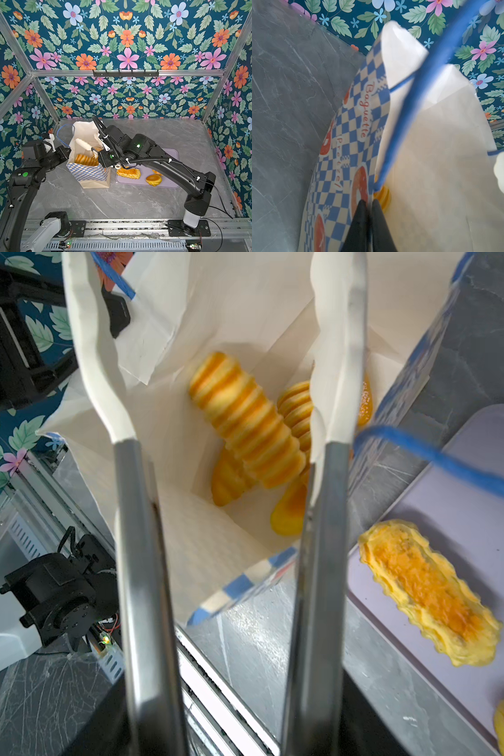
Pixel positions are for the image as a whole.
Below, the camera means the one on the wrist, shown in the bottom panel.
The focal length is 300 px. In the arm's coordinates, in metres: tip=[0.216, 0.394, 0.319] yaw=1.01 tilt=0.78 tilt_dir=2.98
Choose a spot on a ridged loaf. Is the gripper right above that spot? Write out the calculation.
Ridged loaf: at (247, 418)
Where the gripper would land: (228, 655)
Error right in the picture ≈ -0.033 m (measured in the arm's xy plane; from this camera angle, the point appears right of the landing spot)
Error up in the picture ≈ 0.140 m
Picture right, in the arm's axes = (cos(yaw), sin(yaw)) = (cos(1.01), sin(1.01)) = (0.532, 0.847)
Picture up, in the arm's axes = (-sin(yaw), cos(yaw)) = (-0.847, 0.532)
Move = error right × picture right + error up × picture up = -0.033 × (0.532, 0.847) + 0.140 × (-0.847, 0.532) = (-0.136, 0.047) m
Goal = tip + move = (0.216, 0.394) + (-0.136, 0.047) = (0.080, 0.441) m
Distance to move = √((-0.136)² + 0.047²) = 0.144 m
Lined up (within 0.02 m)? 0.144 ≥ 0.02, so no
